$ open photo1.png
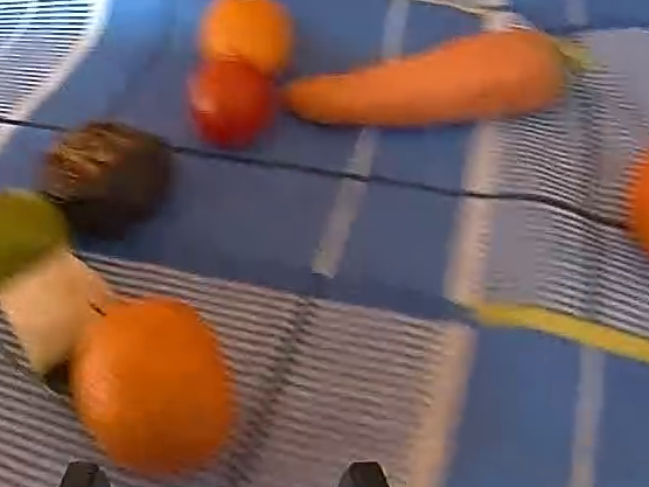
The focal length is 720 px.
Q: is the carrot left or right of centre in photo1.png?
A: Right
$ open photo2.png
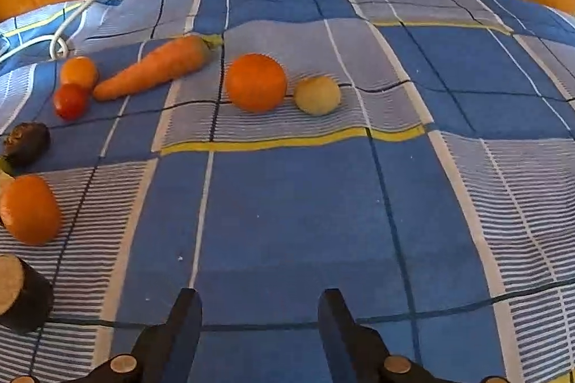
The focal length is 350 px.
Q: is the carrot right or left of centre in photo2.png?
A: Left
